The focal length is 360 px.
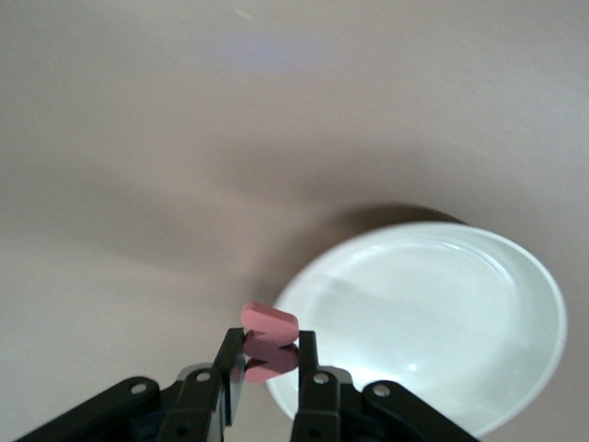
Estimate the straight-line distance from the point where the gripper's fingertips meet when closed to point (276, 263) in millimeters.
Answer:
79

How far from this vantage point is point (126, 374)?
0.901ft

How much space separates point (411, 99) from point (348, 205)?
0.229 ft

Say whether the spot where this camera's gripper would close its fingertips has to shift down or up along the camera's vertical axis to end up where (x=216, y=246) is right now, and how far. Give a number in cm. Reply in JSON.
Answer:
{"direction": "up", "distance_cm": 4.4}

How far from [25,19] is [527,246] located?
0.317m

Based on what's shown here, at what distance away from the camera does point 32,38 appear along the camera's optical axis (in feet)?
0.600

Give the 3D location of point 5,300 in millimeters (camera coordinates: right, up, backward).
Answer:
(-203, -55, -247)

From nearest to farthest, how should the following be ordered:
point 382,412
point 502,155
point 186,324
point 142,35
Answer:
point 382,412 → point 142,35 → point 502,155 → point 186,324

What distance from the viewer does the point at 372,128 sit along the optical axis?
201 millimetres

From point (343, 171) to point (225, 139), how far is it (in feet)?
0.234

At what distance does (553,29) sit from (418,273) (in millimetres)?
152

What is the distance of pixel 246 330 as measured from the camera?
257 millimetres

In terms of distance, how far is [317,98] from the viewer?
0.195m

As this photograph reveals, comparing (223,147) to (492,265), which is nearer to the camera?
(223,147)

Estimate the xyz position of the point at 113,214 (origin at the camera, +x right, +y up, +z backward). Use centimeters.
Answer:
(-11.5, 0.5, -22.2)

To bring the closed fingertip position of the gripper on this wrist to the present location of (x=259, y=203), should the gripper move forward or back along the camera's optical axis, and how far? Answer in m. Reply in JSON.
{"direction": "forward", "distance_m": 0.055}

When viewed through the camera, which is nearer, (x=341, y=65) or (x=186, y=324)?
(x=341, y=65)

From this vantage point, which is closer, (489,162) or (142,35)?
(142,35)

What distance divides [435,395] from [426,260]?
0.408 feet

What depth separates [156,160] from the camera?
20.9cm

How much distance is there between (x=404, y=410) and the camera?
100mm

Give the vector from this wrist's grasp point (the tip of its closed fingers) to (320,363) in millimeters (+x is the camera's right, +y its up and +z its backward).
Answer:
(29, -45, -101)

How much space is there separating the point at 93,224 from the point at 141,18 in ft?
0.408

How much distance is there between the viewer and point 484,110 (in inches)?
7.79

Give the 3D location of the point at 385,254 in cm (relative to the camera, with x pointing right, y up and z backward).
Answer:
(5.6, -2.1, -22.8)

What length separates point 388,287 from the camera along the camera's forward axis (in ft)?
0.785

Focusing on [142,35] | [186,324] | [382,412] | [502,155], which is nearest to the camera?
[382,412]
